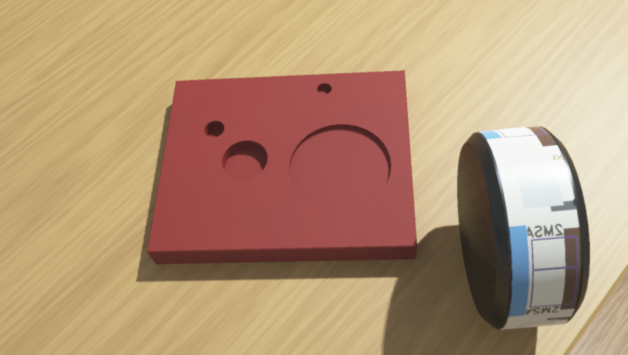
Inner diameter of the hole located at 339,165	5 cm
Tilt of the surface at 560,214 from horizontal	23°
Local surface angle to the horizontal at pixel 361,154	0°
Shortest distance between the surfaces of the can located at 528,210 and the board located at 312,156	2 cm
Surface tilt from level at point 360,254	90°
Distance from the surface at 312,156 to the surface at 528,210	14 cm
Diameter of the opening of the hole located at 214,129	1 cm
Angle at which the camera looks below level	58°
